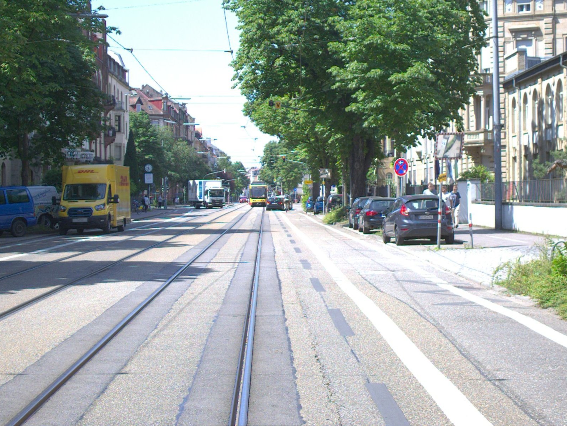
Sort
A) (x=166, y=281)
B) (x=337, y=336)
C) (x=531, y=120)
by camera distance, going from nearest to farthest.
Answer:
(x=337, y=336) → (x=166, y=281) → (x=531, y=120)

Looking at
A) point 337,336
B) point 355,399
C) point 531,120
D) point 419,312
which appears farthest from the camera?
point 531,120

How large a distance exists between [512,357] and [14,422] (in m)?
5.17

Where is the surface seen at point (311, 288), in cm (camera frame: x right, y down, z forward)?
(45, 119, 1933)

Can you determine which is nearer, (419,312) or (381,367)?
(381,367)

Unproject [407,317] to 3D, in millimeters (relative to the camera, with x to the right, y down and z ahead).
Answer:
(1527, 1274, 14927)

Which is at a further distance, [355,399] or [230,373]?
[230,373]

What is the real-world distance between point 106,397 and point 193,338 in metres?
3.59

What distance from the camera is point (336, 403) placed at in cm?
862

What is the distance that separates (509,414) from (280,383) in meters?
1.99

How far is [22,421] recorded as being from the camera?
7988 mm

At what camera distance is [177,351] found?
11.5 meters

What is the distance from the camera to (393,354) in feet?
37.2

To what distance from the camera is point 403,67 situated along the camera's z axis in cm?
4209

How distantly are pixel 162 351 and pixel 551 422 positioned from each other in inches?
174

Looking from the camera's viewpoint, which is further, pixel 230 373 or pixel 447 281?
pixel 447 281

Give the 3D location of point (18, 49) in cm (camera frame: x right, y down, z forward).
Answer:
(-990, -603, 4521)

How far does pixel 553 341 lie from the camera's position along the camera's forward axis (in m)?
12.7

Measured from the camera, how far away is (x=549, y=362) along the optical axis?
36.5 feet

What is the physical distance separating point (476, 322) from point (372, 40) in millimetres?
28688

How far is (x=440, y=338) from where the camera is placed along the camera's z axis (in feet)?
41.8

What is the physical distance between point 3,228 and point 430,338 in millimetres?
34833

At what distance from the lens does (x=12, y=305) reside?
1630cm
